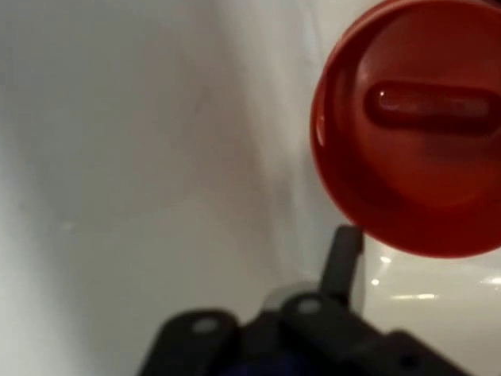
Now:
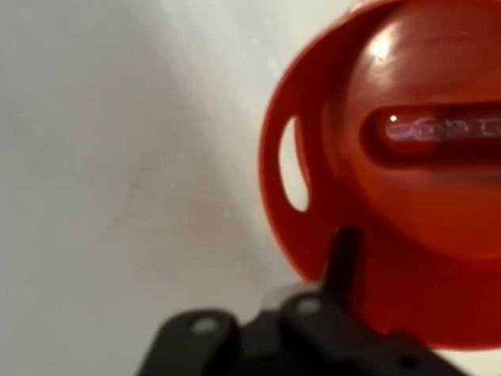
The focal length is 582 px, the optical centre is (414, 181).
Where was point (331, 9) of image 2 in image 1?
[355, 1]
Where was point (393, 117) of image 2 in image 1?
[390, 91]
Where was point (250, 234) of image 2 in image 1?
[253, 170]
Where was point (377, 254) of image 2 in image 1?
[363, 193]
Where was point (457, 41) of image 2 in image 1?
[449, 40]
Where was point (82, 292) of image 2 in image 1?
[150, 184]
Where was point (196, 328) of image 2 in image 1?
on the gripper
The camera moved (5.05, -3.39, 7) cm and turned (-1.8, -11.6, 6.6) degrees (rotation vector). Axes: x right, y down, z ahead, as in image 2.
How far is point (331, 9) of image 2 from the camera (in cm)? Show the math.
Match in image 1: (355, 1)
Lens distortion: small
Corrected for the turn = (355, 1) rotated by (1.8, 11.6, -6.6) degrees = (451, -17)
Shift in x = 451 − 331 = 120 px
Pixels from centre = 451 − 414 = 37 px
Depth = (focal length × move right − pixels from centre × move ahead) / shift = (582 × 5.05 − 37 × 7) / 120 = (2939.1 − 259) / 120 = 2680.1 / 120 = 22.3 cm
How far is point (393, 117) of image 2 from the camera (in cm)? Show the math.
Match in image 1: (390, 91)
Lens distortion: small
Corrected for the turn = (390, 91) rotated by (1.8, 11.6, -6.6) degrees = (497, 68)
Shift in x = 497 − 393 = 104 px
Pixels from centre = 497 − 414 = 83 px
Depth = (focal length × move right − pixels from centre × move ahead) / shift = (582 × 5.05 − 83 × 7) / 104 = (2939.1 − 581) / 104 = 2358.1 / 104 = 22.7 cm
